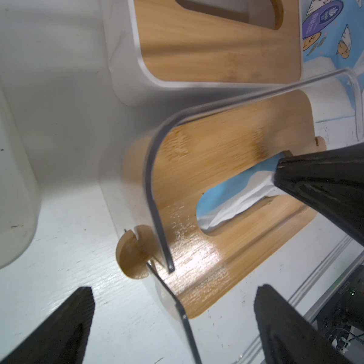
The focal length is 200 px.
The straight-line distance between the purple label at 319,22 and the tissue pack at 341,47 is 51mm.
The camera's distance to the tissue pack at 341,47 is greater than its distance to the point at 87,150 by 79mm.
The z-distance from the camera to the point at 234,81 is 155mm.
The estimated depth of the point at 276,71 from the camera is 181mm.
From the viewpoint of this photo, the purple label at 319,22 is 258mm away.
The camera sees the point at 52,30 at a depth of 137mm.
